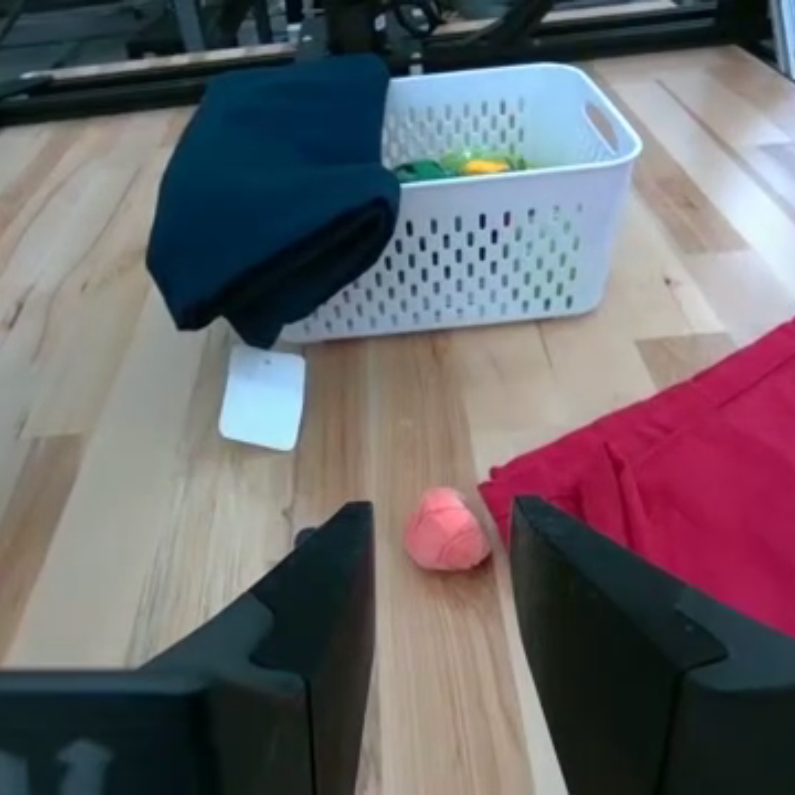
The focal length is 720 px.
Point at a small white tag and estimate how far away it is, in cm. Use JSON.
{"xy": [263, 400], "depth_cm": 32.5}
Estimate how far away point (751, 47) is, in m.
0.68
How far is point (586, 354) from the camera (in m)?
0.35
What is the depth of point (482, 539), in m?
0.26
